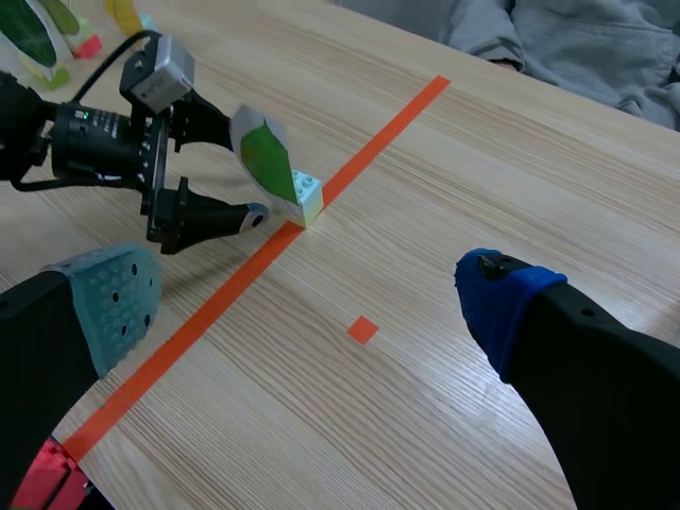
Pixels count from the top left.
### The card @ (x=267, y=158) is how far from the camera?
around 0.326 m

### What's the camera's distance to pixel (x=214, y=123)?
around 0.364 m

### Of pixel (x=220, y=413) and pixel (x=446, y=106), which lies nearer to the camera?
pixel (x=220, y=413)

